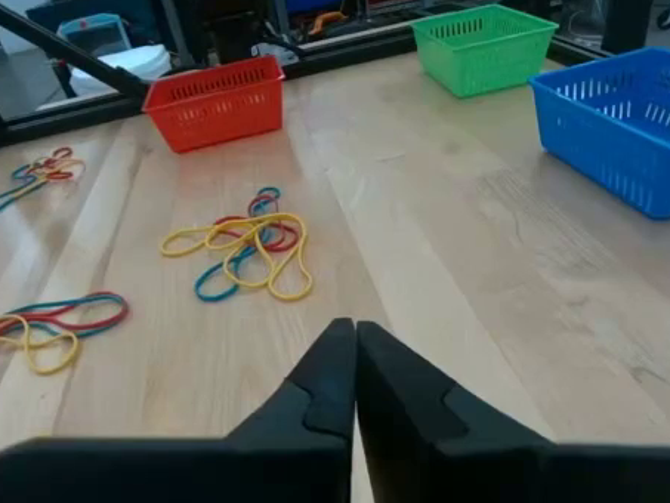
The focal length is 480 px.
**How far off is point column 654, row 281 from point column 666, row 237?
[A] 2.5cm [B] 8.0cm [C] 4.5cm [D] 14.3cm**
C

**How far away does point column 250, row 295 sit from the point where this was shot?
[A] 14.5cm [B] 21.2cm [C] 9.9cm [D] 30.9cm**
D

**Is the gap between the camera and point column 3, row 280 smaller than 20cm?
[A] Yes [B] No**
B

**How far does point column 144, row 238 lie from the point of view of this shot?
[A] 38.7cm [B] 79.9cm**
A

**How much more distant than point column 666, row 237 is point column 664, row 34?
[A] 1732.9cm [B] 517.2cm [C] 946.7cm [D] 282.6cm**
D

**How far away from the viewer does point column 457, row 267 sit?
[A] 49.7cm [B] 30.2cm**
B

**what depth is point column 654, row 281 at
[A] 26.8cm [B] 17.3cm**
A

